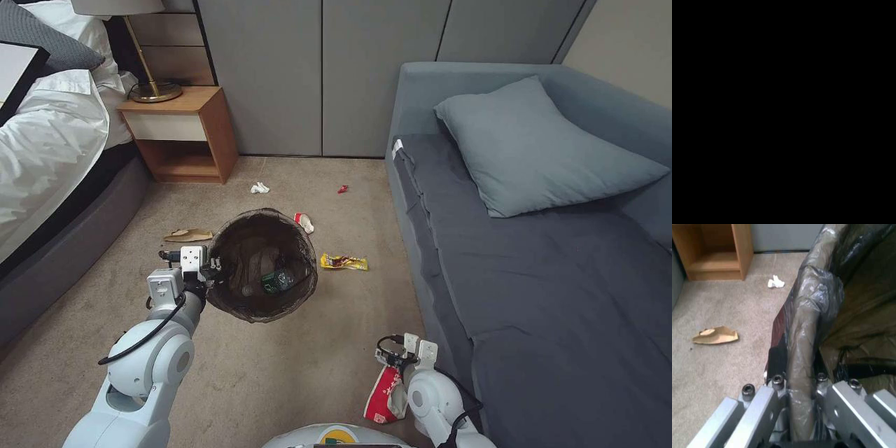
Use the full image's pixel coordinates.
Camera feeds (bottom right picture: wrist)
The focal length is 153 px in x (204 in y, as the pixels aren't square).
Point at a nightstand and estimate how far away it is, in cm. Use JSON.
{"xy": [712, 252], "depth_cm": 106.9}
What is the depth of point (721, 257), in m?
1.01
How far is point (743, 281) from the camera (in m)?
0.96
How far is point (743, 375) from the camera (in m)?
0.60
